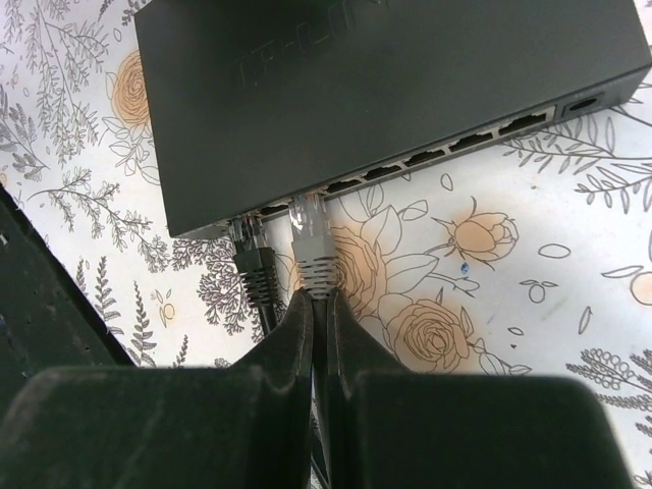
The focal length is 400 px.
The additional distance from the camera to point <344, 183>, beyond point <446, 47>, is 3.1 cm.
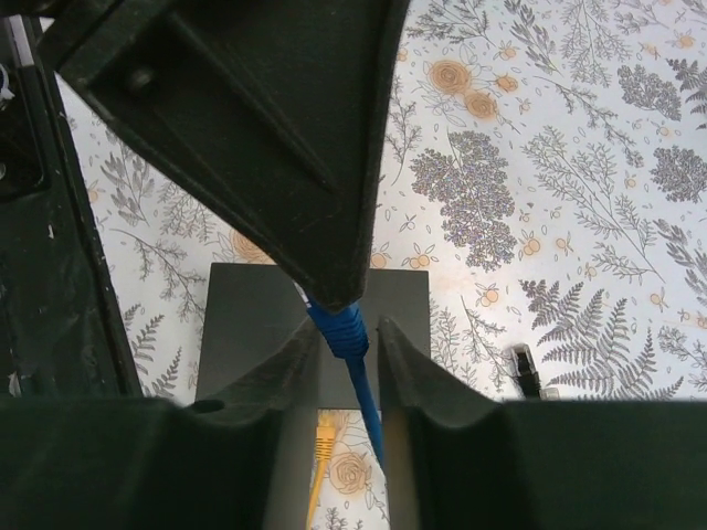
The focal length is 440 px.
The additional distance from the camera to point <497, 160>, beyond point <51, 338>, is 6.9 cm.
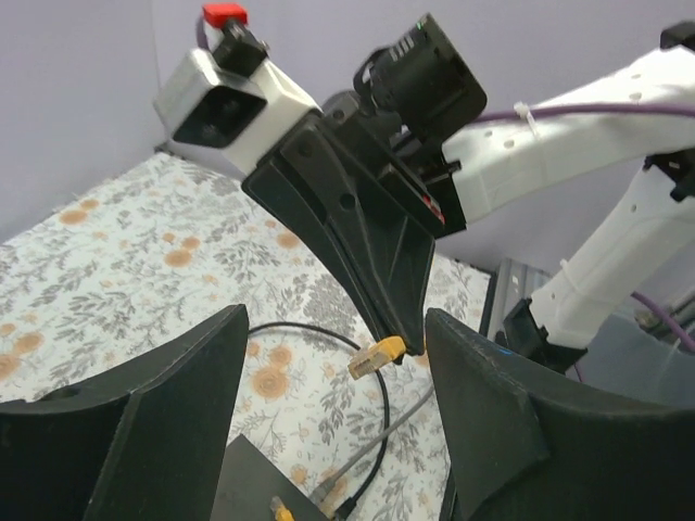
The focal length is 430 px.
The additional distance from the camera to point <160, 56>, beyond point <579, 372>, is 19.2 cm.
